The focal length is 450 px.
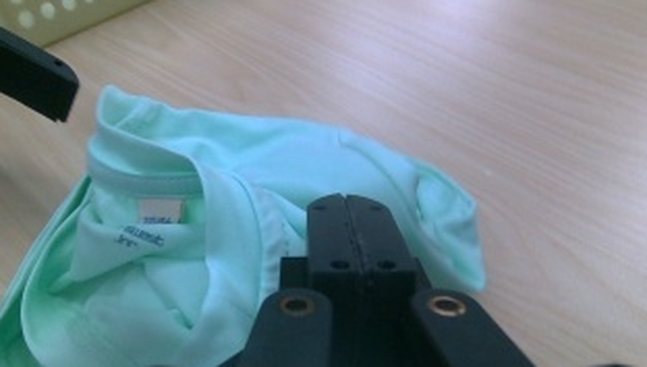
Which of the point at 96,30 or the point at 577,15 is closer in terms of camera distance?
the point at 96,30

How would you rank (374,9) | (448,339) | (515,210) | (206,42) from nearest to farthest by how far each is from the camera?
(448,339) < (515,210) < (206,42) < (374,9)

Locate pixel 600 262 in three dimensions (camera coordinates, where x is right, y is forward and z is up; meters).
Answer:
(0.118, 0.195, -0.034)

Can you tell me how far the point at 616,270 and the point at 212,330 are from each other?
0.174 m

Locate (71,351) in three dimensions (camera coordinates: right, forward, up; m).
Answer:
(-0.073, 0.125, -0.049)

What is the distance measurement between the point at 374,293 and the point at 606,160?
0.215m

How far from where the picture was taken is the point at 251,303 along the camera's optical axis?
0.108m

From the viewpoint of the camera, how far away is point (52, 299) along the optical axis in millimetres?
145

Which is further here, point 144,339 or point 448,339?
point 144,339

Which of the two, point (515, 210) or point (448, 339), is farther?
point (515, 210)

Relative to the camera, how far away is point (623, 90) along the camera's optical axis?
286 millimetres

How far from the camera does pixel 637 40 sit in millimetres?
330

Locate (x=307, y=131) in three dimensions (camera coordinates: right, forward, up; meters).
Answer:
(-0.007, 0.185, 0.021)

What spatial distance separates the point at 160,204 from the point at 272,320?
9.4cm

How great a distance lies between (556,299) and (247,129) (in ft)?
0.466

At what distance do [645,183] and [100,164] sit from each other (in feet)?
0.813

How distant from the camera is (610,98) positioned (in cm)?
27.9

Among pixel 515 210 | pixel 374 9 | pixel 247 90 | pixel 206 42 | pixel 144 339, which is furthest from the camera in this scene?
pixel 374 9

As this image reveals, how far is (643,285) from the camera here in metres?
0.188

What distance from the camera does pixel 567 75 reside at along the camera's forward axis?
0.295 metres

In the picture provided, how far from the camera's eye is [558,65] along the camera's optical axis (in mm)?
302

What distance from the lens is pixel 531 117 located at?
0.862ft

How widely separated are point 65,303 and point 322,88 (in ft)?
0.603
